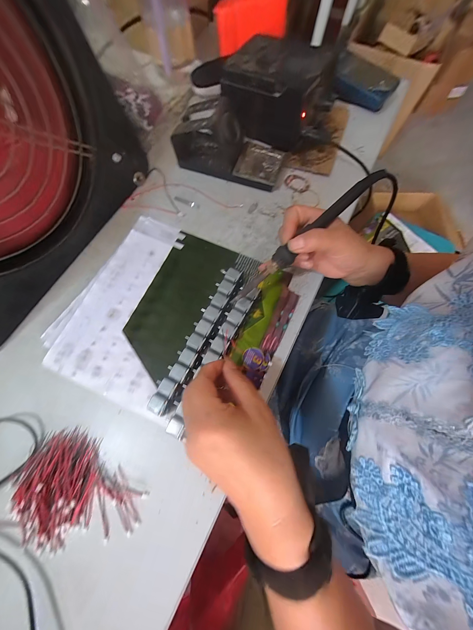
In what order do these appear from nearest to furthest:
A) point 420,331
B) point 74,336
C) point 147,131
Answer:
1. point 420,331
2. point 74,336
3. point 147,131

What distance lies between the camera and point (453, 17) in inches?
42.46

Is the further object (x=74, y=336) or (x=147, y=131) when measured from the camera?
(x=147, y=131)

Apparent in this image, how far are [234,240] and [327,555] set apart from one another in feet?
1.10

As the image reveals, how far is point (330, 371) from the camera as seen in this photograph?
0.37 m

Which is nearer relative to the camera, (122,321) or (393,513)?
(393,513)

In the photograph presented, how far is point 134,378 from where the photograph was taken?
27.5cm

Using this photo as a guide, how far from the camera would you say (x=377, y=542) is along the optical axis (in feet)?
0.52

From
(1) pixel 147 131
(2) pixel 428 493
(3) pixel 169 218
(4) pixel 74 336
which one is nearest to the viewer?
(2) pixel 428 493

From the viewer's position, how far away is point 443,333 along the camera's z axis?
193 millimetres

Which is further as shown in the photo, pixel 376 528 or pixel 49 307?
pixel 49 307

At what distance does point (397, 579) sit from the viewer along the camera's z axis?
0.14 metres

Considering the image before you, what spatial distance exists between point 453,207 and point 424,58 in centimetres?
71.5

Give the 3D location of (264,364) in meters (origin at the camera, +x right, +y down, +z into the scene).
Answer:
(0.034, 0.060, 0.280)

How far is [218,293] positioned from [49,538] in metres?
0.30

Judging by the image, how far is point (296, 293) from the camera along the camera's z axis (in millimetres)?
313

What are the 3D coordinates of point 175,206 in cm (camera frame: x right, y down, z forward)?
(-9.5, -16.8, 35.7)

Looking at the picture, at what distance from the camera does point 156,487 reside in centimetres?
24.4

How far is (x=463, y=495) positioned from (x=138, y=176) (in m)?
0.48

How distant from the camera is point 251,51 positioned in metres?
0.34

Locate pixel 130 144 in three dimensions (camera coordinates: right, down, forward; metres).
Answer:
(-0.152, -0.244, 0.331)

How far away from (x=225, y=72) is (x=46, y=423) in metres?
0.52

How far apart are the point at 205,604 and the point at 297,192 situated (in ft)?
2.74
